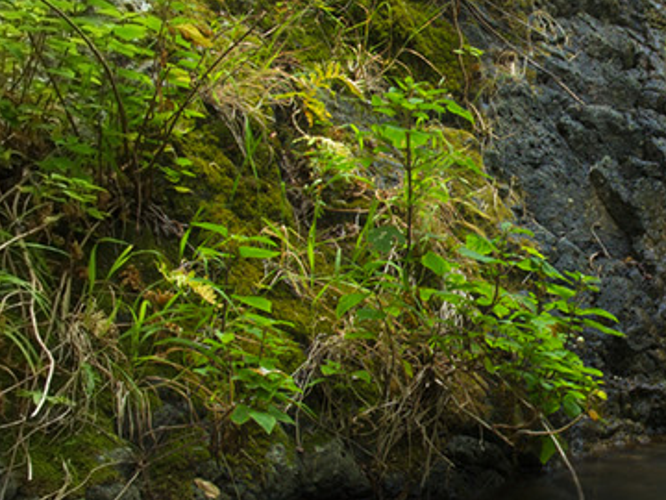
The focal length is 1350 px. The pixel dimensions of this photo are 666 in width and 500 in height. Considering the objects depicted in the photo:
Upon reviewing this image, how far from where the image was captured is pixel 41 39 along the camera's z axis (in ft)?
11.9

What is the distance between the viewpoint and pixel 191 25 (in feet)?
13.4

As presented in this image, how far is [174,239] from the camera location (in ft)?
12.8

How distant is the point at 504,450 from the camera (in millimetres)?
4091

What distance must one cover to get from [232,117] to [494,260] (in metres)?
0.91

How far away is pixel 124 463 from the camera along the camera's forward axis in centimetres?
355

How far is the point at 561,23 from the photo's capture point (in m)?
5.31

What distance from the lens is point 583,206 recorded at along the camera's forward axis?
15.9 ft

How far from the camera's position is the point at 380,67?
4.72m

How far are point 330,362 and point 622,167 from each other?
184 cm

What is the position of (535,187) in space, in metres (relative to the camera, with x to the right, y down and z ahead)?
(0.72, -0.22, 4.78)

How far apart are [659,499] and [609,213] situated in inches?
49.9

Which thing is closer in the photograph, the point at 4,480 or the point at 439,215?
the point at 4,480

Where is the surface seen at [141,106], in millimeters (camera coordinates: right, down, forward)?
(-498, -390, 3771)

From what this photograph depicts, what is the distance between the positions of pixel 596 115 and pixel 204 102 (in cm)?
174

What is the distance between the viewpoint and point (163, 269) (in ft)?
12.1

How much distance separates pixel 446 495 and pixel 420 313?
1.89ft

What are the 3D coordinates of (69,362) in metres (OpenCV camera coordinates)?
(-0.63, 0.27, 3.55)

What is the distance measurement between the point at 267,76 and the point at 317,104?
173mm
